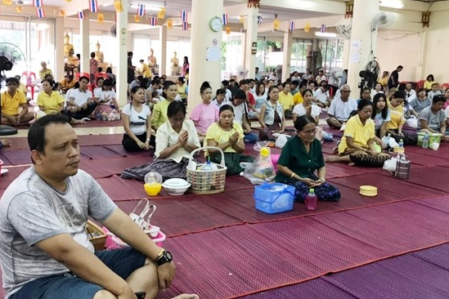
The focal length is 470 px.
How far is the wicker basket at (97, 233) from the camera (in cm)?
262.9
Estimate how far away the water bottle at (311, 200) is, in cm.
399.0
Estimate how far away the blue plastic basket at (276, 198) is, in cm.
390.1
